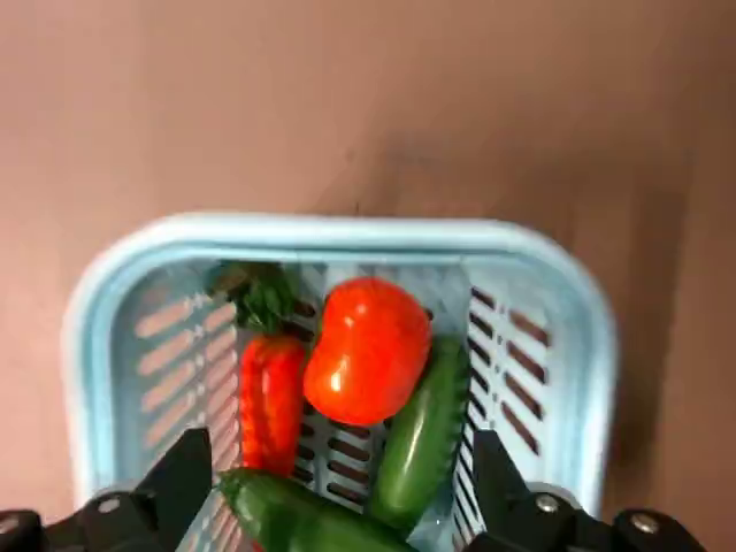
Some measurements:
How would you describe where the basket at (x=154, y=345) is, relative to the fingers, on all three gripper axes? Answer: 8.6 centimetres to the left, 2.0 centimetres up, 4.1 centimetres forward
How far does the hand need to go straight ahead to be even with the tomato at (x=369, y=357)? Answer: About 8.0 centimetres
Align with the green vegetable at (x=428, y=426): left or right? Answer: Right
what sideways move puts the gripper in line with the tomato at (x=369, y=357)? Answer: 0.8 centimetres to the right
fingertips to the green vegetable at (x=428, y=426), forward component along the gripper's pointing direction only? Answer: About 12.1 centimetres
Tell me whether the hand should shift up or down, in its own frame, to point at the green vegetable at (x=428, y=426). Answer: Down
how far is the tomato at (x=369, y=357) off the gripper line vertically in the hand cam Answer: 0.4 centimetres up
